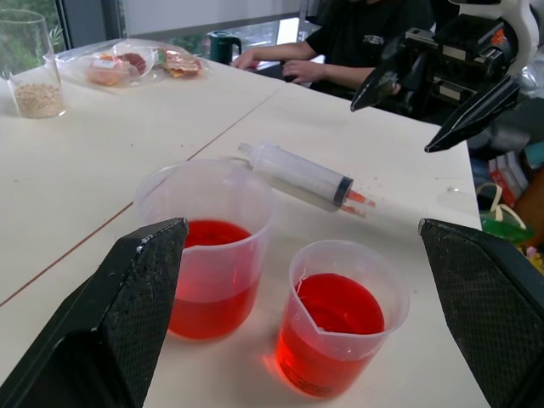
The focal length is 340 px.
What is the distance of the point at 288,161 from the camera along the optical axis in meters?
0.419

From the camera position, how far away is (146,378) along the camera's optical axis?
70 millimetres

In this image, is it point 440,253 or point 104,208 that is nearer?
point 440,253

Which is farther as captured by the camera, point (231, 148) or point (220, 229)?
point (231, 148)

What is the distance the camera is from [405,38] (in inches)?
10.05

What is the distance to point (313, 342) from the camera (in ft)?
0.662

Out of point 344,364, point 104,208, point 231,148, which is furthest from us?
point 231,148

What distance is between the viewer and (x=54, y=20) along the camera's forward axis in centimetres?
91.9

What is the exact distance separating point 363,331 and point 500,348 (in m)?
0.173

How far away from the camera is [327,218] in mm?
387

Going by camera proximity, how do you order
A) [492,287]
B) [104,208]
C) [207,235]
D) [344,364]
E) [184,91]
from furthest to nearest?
1. [184,91]
2. [104,208]
3. [207,235]
4. [344,364]
5. [492,287]

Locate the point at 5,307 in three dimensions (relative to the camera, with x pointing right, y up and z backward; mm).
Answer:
(-206, -79, -253)

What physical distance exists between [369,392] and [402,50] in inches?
10.27

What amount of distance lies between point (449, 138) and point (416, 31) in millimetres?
102

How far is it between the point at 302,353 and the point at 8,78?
1.650 ft

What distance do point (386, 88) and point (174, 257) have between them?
0.768 ft

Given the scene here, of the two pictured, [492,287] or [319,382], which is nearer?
[492,287]

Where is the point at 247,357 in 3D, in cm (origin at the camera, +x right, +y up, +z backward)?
(-1.9, -11.5, -25.1)

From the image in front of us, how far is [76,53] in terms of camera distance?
0.563 meters

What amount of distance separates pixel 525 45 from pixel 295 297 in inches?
9.05

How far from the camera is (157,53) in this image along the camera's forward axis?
0.627m

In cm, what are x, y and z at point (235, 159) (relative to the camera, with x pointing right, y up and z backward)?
(-5.1, 6.1, -44.9)

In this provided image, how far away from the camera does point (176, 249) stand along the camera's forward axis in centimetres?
9.2
